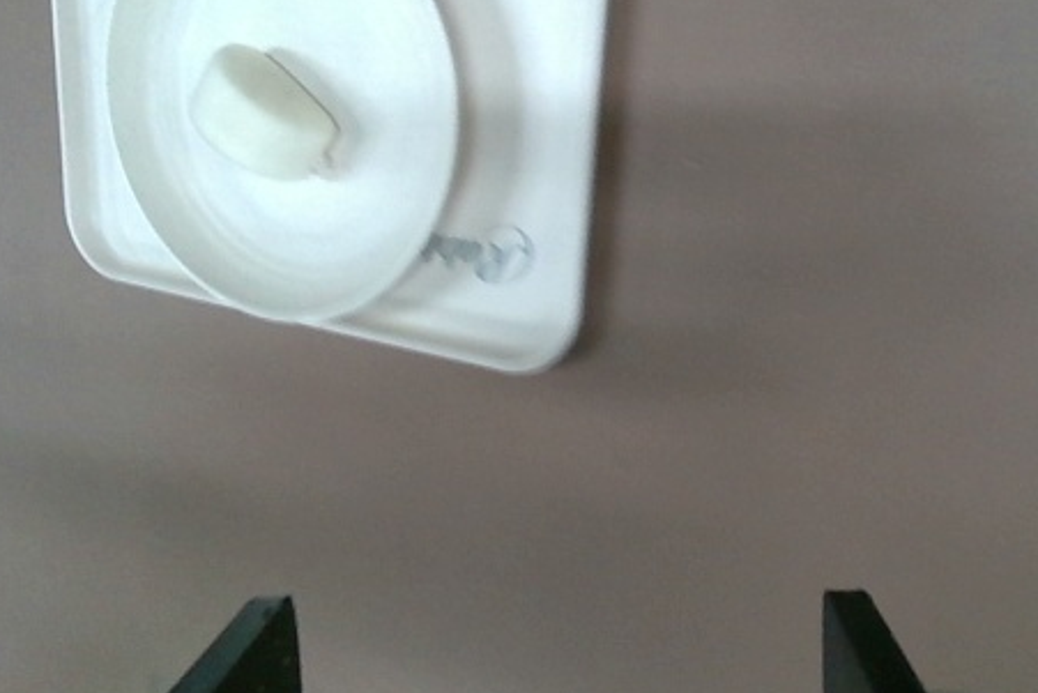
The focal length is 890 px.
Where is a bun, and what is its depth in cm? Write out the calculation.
Pixel: (277, 107)
Opposite edges: (236, 162), (294, 76)
Size in the image = sqrt((294 - 236)**2 + (162 - 76)**2) = 104 px
True size ~ 4.8 cm
Depth = focal length * true size / size in the image = 890 * 4.8 / 104 = 41.1 cm
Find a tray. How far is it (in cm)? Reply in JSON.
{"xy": [555, 72], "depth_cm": 37.6}
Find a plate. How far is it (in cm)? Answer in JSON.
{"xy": [374, 31], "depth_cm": 40.3}
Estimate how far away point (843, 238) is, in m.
0.350
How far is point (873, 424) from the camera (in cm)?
36.1
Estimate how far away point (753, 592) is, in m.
0.395
